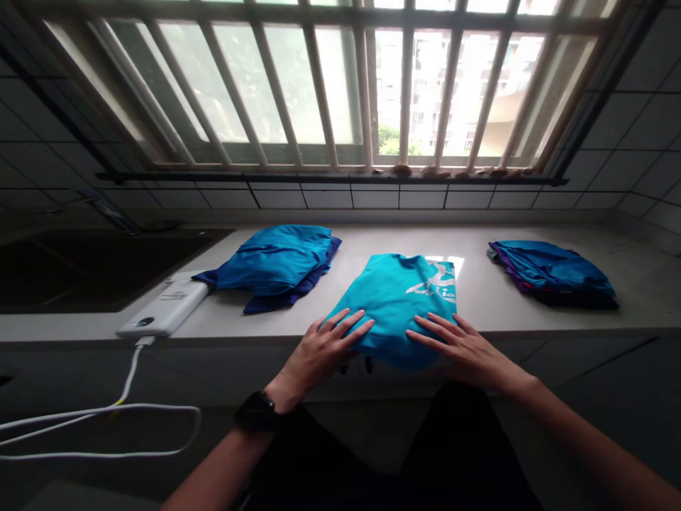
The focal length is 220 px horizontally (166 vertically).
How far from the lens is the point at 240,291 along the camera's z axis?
1.691 ft

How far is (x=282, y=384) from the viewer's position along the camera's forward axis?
0.317m

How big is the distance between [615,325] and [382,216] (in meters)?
0.671

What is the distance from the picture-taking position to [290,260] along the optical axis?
0.474 meters

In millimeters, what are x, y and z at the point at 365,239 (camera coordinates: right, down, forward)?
(80, -63, 680)

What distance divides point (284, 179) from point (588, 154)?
0.866 metres

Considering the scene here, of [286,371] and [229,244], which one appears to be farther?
[229,244]

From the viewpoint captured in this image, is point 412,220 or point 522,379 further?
point 412,220

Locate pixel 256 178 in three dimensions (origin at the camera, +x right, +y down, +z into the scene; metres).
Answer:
(-0.227, -0.294, 0.740)

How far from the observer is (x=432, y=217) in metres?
0.721

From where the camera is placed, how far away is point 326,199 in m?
0.751

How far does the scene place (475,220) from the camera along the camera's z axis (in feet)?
2.270

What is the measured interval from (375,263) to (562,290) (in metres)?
0.377

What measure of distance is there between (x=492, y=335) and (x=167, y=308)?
1.846ft

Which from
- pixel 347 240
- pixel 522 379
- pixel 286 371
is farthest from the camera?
pixel 347 240

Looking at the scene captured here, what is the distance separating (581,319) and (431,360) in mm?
287

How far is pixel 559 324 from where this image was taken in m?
0.299

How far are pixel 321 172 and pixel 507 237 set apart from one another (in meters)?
0.614

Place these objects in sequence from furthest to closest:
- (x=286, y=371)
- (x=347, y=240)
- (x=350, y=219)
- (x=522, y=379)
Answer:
(x=350, y=219) → (x=347, y=240) → (x=286, y=371) → (x=522, y=379)

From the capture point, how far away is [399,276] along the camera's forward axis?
1.478 feet

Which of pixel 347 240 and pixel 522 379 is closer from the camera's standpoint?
pixel 522 379

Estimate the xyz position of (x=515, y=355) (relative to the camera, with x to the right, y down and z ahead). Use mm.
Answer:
(401, 310, 424)

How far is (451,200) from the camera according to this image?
663mm
